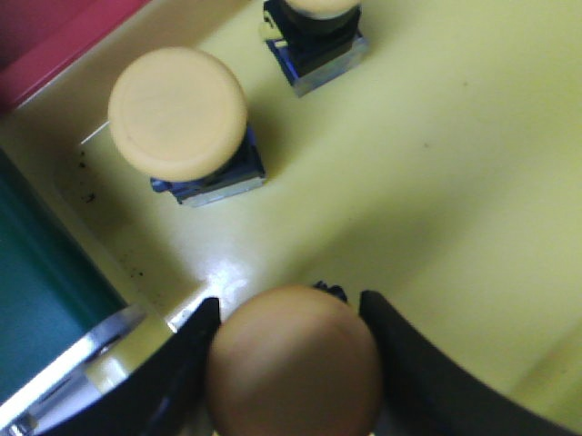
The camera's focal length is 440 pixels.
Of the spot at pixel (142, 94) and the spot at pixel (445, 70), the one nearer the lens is the spot at pixel (142, 94).
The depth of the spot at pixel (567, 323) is 18.8 cm.
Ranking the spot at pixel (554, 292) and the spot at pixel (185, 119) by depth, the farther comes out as the spot at pixel (554, 292).
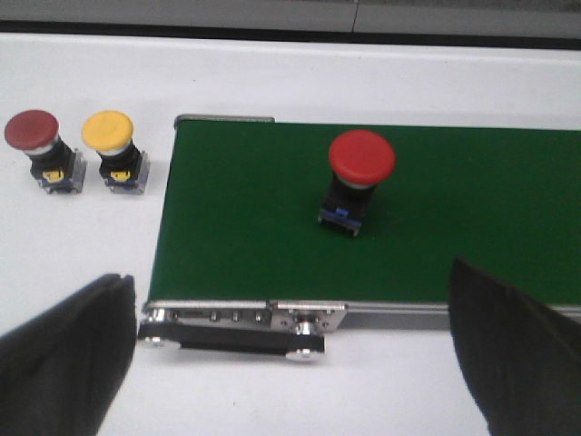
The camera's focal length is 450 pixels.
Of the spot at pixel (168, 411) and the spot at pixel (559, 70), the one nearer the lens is the spot at pixel (168, 411).
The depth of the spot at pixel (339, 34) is 51.8 cm.
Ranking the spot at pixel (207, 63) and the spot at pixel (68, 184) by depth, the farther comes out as the spot at pixel (207, 63).
